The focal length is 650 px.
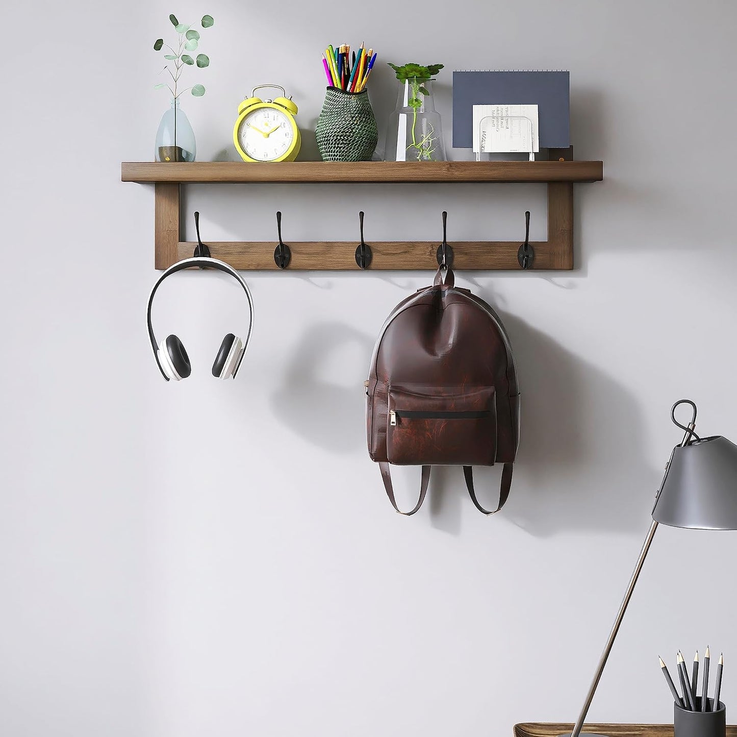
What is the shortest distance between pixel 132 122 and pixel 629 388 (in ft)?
3.58

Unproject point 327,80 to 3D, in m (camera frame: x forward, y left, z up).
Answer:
(1.26, 0.08, 0.56)

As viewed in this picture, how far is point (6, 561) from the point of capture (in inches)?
50.3

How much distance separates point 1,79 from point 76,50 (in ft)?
0.51

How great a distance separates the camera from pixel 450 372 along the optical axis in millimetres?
1107

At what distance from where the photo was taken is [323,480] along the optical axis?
127 centimetres

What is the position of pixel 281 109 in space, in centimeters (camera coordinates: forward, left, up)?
(119, 16, 47)

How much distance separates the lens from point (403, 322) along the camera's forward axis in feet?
3.72

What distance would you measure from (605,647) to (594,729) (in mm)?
183

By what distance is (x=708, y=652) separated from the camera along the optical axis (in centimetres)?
91

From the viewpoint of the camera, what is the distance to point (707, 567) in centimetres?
126

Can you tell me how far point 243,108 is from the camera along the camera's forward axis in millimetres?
1200

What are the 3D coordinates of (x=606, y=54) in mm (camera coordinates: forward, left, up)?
(1261, -459, 603)

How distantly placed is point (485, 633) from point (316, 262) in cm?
78

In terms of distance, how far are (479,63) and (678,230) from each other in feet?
1.64

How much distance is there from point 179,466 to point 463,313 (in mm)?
622

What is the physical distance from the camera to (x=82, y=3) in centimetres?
127

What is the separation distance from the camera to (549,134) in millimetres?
1182
